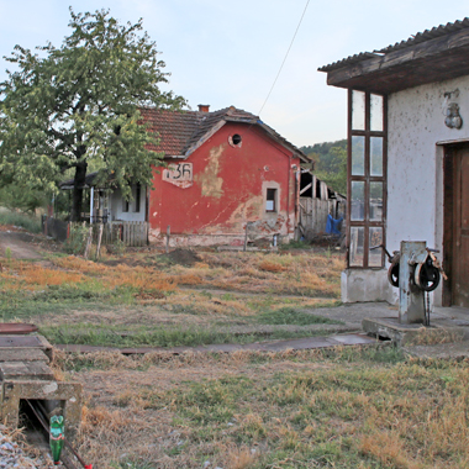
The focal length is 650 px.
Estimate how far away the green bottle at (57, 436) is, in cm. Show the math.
Opposite edges: (57, 414), (57, 462)
Actual size ~ 32.3 cm
Size in the image = 462 - 414 = 48 px
Distance = focal length * actual size / size in the image = 650 * 32.3 / 48 = 437.4 cm
